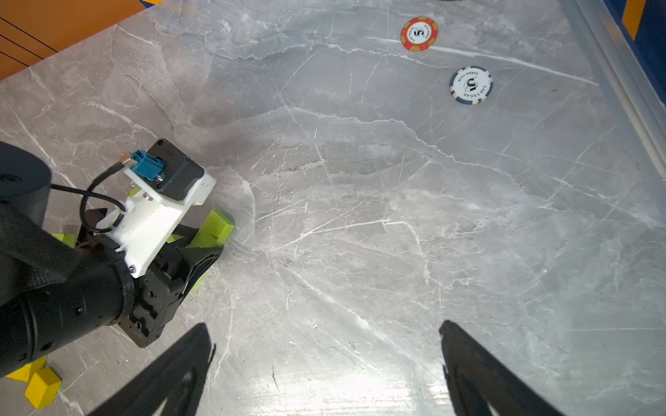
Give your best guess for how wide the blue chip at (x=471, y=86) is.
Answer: 4.1cm wide.
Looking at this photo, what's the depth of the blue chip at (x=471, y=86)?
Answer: Roughly 24.8cm from the viewpoint.
